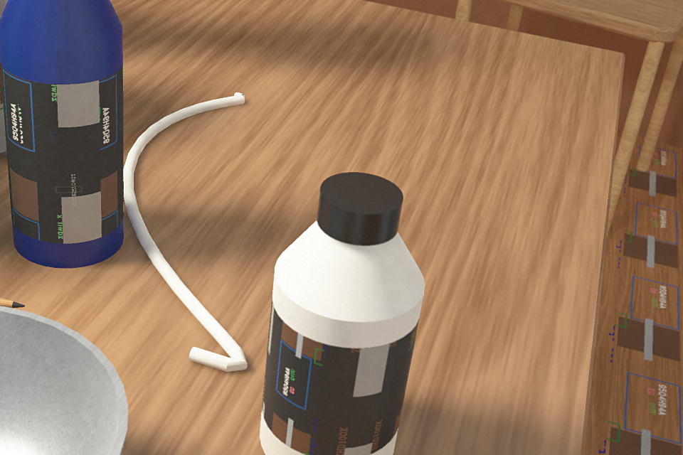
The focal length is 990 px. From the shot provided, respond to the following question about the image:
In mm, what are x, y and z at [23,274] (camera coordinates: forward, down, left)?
(490, 23, 156)

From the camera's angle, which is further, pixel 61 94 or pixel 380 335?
pixel 61 94

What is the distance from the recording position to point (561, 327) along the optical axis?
0.503 metres

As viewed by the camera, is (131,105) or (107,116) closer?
(107,116)

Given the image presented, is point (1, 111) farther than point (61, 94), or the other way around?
point (1, 111)

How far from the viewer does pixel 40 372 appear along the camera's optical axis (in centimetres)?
38.2

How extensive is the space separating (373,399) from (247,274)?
15.6 centimetres

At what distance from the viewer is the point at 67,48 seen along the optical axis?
1.437 ft

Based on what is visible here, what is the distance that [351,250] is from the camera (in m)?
0.351

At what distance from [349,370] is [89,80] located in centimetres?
18.9

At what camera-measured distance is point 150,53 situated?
739 millimetres

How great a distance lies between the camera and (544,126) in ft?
2.322

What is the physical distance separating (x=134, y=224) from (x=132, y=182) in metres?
0.044

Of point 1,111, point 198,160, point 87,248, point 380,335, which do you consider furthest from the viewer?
point 198,160

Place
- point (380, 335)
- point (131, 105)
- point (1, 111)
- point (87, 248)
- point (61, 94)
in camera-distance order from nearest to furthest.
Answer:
point (380, 335) → point (61, 94) → point (87, 248) → point (1, 111) → point (131, 105)

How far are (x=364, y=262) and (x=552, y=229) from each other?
26.1 centimetres

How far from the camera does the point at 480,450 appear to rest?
16.56 inches

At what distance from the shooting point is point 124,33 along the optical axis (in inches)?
30.16

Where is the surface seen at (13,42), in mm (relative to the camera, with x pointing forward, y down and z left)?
(439, -82, 145)

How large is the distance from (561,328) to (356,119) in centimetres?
24.3

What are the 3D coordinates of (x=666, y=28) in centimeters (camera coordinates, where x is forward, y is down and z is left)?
(180.7, -36.1, -59.0)

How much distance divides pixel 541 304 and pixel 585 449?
1.069 meters

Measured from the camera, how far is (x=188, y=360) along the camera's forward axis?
1.473ft
